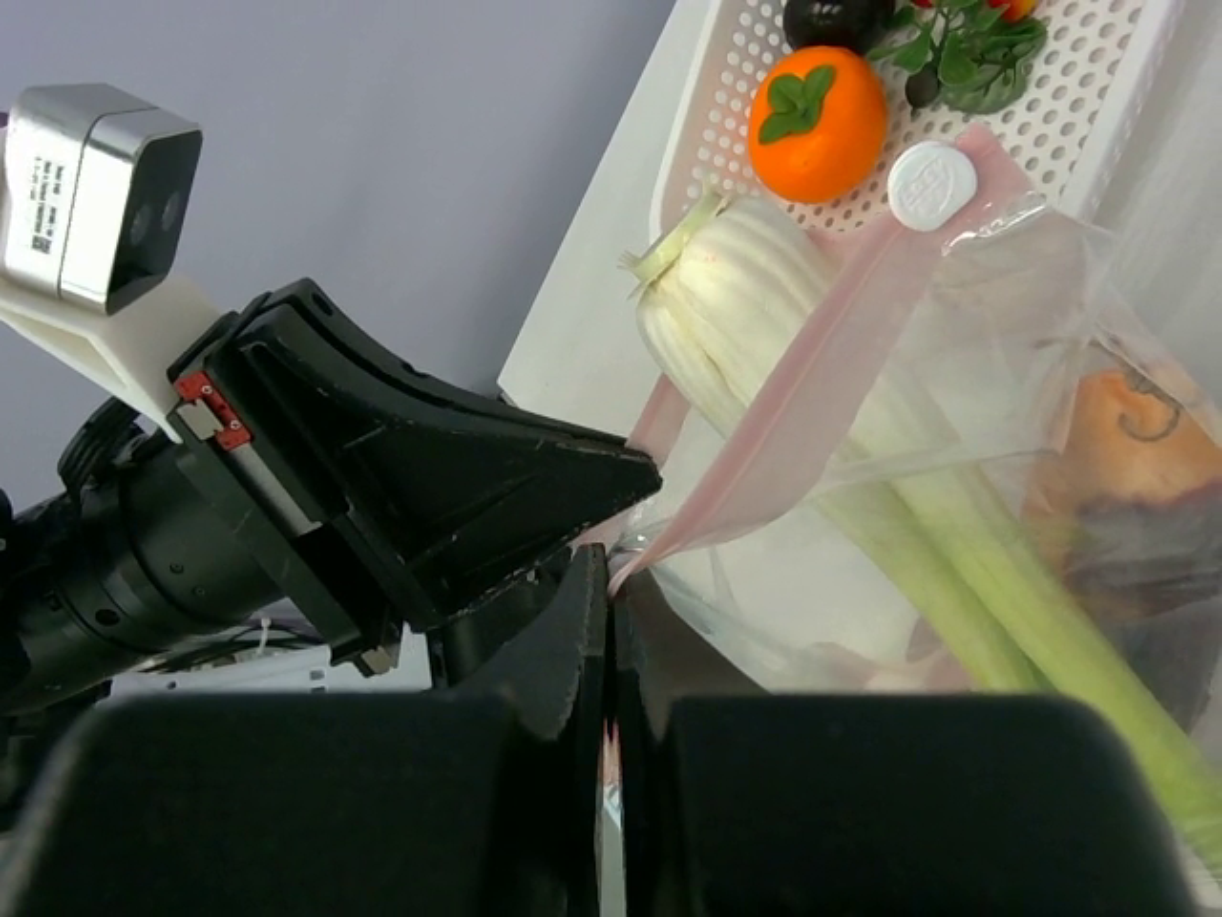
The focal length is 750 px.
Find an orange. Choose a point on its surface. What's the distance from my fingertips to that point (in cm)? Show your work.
Where the fingertips would meet: at (609, 564), depth ~ 14.9 cm
Orange: at (829, 90), depth ~ 40.3 cm
Ahead = object depth - fingertip depth = 40.3 - 14.9 = 25.4 cm
Right of the fingertips ~ 11.6 cm
Down from the fingertips ~ -22.4 cm
Distance = sqrt(ahead**2 + right**2 + down**2) = sqrt(25.4**2 + 11.6**2 + (-22.4)**2) = 35.8 cm
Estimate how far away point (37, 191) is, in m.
0.157
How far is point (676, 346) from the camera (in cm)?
20.3
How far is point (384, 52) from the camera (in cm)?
53.5
